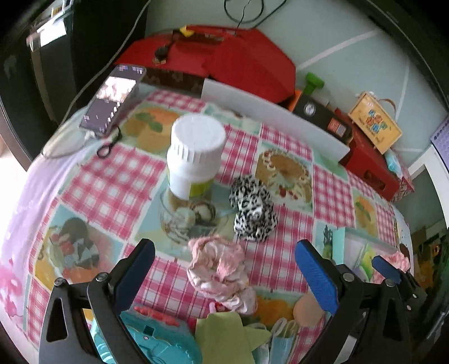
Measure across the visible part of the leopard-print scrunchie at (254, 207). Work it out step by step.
Real size: about 8.9 cm
Edges: (247, 174), (258, 242)
Size in pixels = sqrt((258 - 247)^2 + (242 - 174)^2) = 69 px
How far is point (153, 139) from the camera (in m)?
0.249
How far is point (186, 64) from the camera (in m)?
0.336
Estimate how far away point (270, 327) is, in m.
0.158
